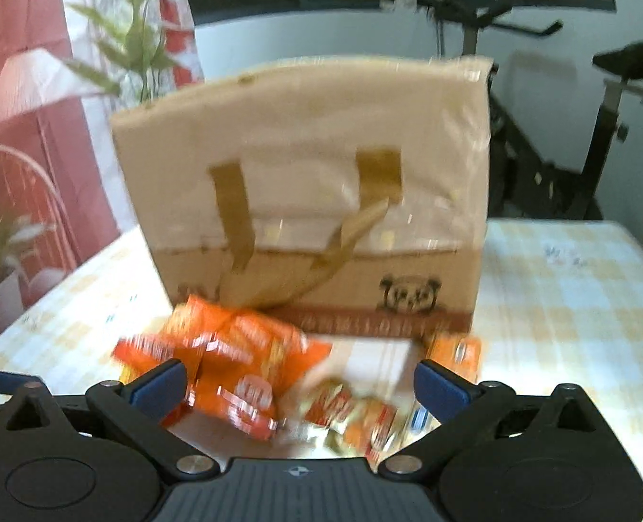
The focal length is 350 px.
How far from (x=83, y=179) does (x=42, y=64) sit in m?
0.254

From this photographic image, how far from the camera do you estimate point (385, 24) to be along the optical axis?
4.197ft

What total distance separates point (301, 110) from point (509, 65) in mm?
1404

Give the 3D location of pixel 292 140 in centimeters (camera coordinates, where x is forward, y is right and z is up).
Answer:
(22.3, -1.8, 7.9)

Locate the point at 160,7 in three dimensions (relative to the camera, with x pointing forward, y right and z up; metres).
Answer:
(0.636, -0.378, 0.627)

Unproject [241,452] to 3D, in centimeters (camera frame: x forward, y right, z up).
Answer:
(21.6, -5.4, -13.3)

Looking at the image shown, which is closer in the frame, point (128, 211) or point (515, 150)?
point (128, 211)

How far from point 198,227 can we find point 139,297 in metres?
0.206

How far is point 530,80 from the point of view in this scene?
42.63 inches

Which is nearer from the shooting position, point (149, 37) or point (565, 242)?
point (565, 242)

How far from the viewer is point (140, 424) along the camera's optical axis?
64mm

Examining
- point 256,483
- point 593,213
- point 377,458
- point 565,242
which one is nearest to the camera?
point 256,483

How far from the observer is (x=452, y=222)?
226mm

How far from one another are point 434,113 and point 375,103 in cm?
3.6

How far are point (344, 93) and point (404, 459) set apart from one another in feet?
0.653

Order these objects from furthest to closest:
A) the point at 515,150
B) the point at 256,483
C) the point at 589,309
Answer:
the point at 515,150
the point at 589,309
the point at 256,483

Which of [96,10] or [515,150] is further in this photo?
[515,150]

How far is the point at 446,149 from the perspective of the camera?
20.3cm

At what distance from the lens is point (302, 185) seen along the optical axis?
238 mm

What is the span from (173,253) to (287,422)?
179 millimetres

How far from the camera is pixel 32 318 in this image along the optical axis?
15.93 inches

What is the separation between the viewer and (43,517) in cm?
3.0

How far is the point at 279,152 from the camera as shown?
230 millimetres
